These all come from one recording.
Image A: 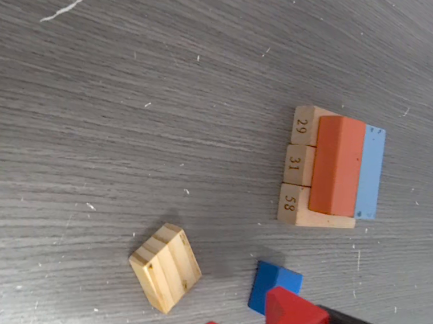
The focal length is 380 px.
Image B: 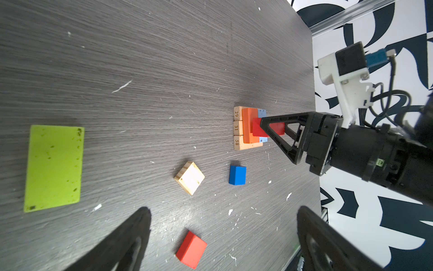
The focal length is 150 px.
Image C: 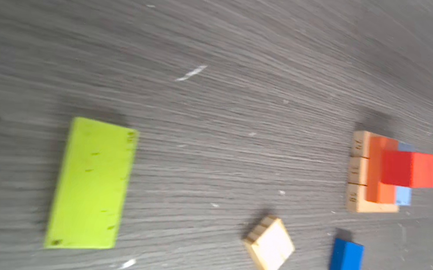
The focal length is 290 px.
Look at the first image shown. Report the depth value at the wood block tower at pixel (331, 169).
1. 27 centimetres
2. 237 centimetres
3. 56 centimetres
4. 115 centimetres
1

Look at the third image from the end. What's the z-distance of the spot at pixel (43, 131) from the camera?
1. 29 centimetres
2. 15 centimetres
2

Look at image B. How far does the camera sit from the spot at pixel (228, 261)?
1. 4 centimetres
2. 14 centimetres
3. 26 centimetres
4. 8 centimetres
3

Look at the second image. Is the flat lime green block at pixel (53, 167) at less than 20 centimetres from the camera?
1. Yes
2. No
1

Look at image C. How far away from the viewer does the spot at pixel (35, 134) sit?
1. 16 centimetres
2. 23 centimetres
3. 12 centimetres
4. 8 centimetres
1

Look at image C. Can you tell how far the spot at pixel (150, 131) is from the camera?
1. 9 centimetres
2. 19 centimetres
2

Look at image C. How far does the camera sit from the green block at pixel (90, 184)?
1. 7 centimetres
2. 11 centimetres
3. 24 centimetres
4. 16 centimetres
4

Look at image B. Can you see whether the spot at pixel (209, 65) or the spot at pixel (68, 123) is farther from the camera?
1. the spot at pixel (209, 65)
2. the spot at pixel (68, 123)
1

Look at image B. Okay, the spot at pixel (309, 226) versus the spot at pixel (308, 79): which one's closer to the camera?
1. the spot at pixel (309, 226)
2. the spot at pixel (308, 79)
1

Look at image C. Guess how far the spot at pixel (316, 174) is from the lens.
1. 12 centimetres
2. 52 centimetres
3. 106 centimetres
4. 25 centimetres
4

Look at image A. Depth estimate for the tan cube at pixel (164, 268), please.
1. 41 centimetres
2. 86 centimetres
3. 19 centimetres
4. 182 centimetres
3

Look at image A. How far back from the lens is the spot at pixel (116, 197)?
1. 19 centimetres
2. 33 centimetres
1

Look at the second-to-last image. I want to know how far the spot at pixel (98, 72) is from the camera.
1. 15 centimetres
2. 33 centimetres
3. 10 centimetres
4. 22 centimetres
1

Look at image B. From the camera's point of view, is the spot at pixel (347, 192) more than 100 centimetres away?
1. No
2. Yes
1

